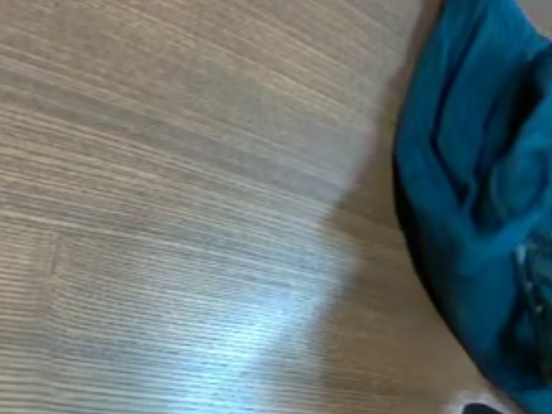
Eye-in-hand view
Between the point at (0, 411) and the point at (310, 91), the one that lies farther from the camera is the point at (310, 91).
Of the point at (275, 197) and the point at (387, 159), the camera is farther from the point at (387, 159).
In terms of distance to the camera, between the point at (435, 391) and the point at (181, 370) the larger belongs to the point at (435, 391).
